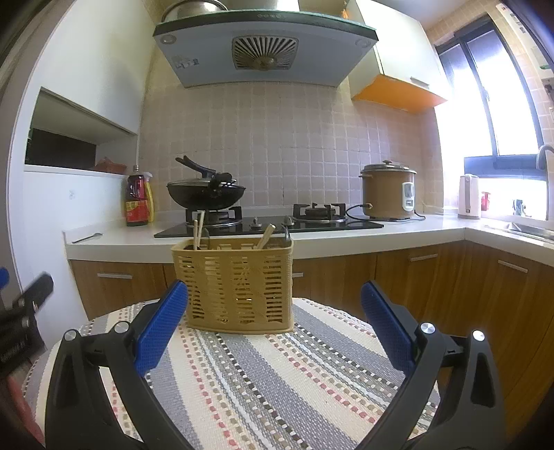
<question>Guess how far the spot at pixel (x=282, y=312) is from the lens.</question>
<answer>Around 31.0 cm</answer>
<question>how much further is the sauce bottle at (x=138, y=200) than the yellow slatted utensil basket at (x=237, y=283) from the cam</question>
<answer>Around 54.3 cm</answer>
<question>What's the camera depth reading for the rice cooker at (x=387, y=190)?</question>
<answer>Around 80.8 cm</answer>
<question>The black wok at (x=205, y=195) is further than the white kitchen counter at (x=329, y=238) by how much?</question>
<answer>Around 14.8 cm</answer>
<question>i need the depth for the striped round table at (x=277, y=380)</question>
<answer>Around 21.3 cm</answer>
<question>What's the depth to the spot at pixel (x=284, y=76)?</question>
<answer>Around 96.8 cm</answer>
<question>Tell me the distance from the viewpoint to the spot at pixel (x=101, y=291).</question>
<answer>Around 48.9 cm</answer>
